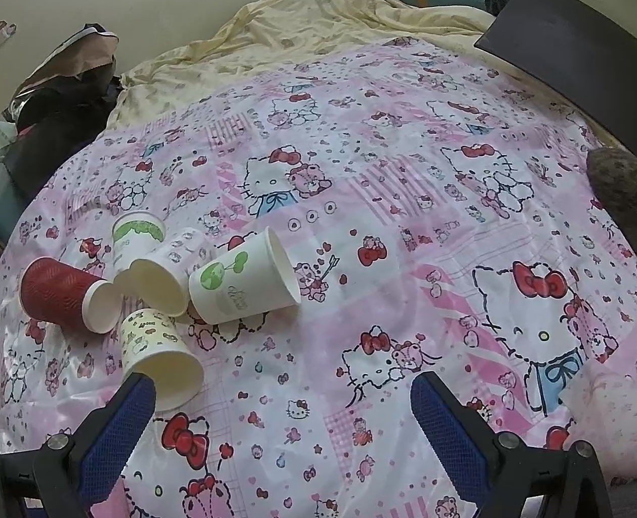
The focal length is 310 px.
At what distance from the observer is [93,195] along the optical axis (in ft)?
1.571

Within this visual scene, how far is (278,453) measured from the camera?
18.7cm

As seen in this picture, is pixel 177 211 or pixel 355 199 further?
pixel 177 211

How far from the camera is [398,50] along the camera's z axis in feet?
2.324

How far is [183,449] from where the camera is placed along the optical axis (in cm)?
19.2

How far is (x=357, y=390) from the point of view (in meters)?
0.215

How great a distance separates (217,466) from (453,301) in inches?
8.71

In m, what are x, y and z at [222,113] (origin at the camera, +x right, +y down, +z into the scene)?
(-0.192, -0.310, 0.585)

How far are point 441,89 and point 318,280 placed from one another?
0.479 meters

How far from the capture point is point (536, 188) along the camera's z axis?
0.972 ft

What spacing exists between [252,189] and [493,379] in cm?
34.9

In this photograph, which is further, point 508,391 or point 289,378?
point 289,378

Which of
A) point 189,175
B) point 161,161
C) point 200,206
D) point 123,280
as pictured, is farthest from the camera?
point 161,161

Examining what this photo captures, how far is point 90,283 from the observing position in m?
0.264

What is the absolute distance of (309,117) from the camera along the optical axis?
1.615 ft

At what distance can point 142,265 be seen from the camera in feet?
0.811

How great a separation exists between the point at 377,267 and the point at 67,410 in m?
0.360

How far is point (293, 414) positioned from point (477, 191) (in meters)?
0.291

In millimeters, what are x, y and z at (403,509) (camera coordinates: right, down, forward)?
(59, 152, 142)

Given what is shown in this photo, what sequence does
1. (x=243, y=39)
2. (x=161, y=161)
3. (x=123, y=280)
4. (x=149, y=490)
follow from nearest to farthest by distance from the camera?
(x=149, y=490) < (x=123, y=280) < (x=161, y=161) < (x=243, y=39)

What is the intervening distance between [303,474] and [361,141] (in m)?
0.396

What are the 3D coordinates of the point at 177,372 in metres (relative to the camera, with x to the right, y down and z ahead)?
(-0.110, 0.089, 0.216)

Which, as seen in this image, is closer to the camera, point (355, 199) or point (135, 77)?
point (355, 199)
